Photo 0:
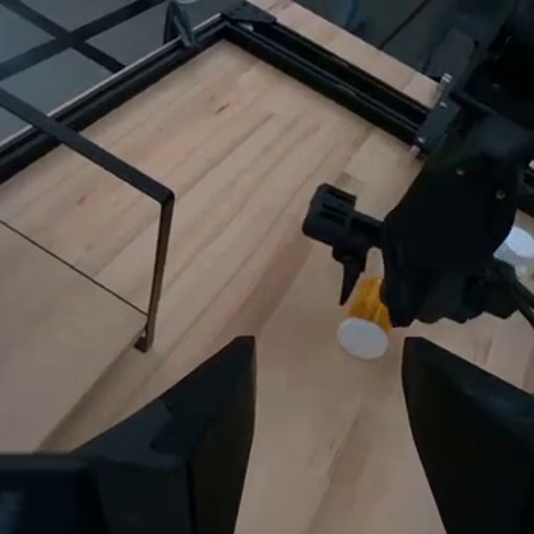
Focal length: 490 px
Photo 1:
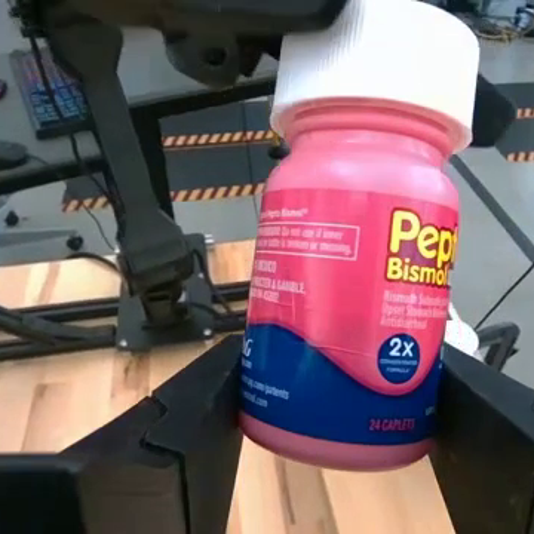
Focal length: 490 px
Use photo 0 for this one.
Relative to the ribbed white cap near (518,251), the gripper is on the left.
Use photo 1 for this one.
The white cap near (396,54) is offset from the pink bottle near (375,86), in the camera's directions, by 4 millimetres right, 6 millimetres up and 0 millimetres forward.
